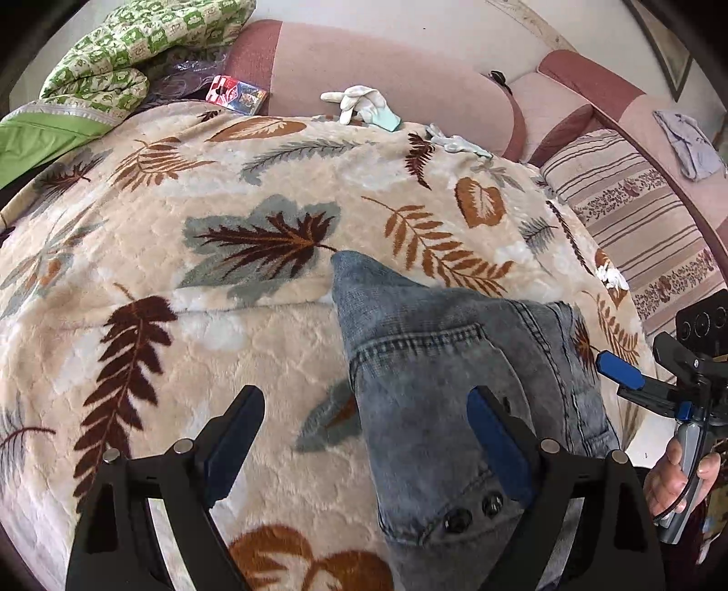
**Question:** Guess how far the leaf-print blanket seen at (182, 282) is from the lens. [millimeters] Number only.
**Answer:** 178

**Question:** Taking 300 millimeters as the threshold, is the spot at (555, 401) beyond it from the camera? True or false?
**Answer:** false

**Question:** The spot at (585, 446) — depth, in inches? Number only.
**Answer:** 5

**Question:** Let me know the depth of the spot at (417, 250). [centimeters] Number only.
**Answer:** 27

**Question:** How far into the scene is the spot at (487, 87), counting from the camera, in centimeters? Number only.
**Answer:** 51

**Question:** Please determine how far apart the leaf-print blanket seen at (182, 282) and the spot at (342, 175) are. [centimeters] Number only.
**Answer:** 23

